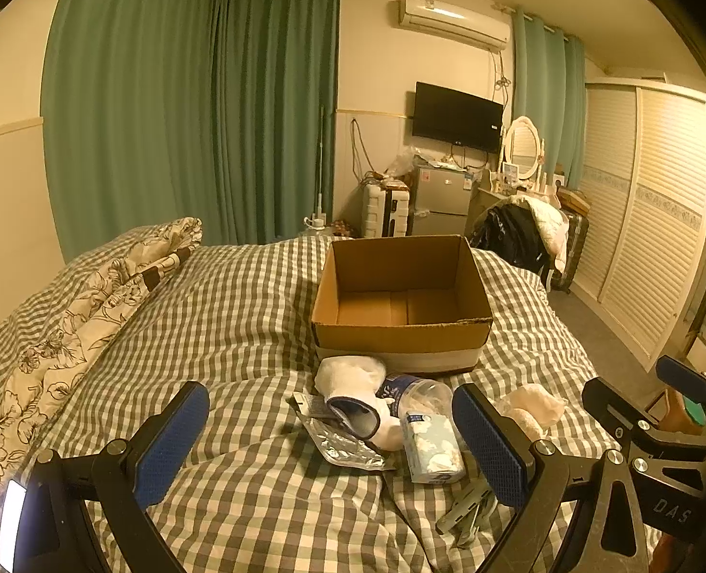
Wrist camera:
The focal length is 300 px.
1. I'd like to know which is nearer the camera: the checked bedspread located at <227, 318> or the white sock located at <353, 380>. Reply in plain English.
Between the checked bedspread located at <227, 318> and the white sock located at <353, 380>, the one closer to the camera is the white sock.
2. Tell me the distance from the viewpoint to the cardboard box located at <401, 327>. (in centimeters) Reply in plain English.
From where the picture was taken, the cardboard box located at <401, 327> is about 31 centimeters away.
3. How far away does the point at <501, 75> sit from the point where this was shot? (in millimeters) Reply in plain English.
The camera sees the point at <501, 75> at a depth of 1676 millimeters.
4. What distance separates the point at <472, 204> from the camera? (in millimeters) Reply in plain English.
The point at <472, 204> appears at a camera distance of 2024 millimeters.
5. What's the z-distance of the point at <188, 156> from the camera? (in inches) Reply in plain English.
The point at <188, 156> has a depth from the camera of 58 inches.
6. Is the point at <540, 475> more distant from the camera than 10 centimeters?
No.
